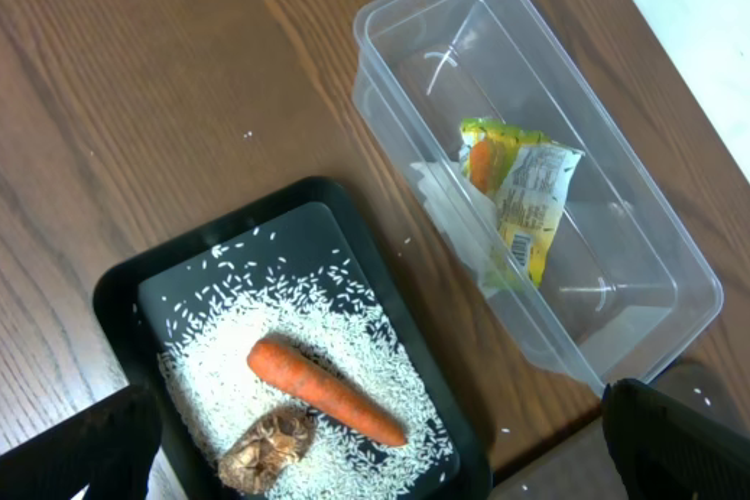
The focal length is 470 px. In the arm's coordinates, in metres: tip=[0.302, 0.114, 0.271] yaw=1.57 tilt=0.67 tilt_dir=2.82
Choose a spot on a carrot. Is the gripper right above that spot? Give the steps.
Carrot: at (279, 364)
Going straight down, the gripper lands at: (292, 343)
Gap right in the picture ≈ -0.010 m
Gap up in the picture ≈ -0.014 m
Picture right, in the arm's axes = (cos(yaw), sin(yaw)) = (cos(1.57), sin(1.57)) = (0.001, 1.000)
Picture up, in the arm's axes = (-sin(yaw), cos(yaw)) = (-1.000, 0.001)
Move = gap right * picture right + gap up * picture up = -0.010 * (0.001, 1.000) + (-0.014) * (-1.000, 0.001) = (0.014, -0.010) m
Goal = tip + move = (0.302, 0.114) + (0.014, -0.010) = (0.316, 0.104) m
Length of the move = sqrt(0.014^2 + (-0.010)^2) = 0.017 m
Lined up (within 0.02 m)? 0.017 < 0.02, so yes
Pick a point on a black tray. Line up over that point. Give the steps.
Black tray: at (140, 278)
Going straight down, the gripper lands at: (292, 343)
Gap right in the picture ≈ -0.111 m
Gap up in the picture ≈ 0.046 m
Picture right, in the arm's axes = (cos(yaw), sin(yaw)) = (cos(1.57), sin(1.57)) = (0.001, 1.000)
Picture up, in the arm's axes = (-sin(yaw), cos(yaw)) = (-1.000, 0.001)
Move = gap right * picture right + gap up * picture up = -0.111 * (0.001, 1.000) + 0.046 * (-1.000, 0.001) = (-0.046, -0.111) m
Goal = tip + move = (0.302, 0.114) + (-0.046, -0.111) = (0.256, 0.003) m
Length of the move = sqrt((-0.046)^2 + (-0.111)^2) = 0.120 m
Lined up already (within 0.02 m)? 0.120 >= 0.02, so no
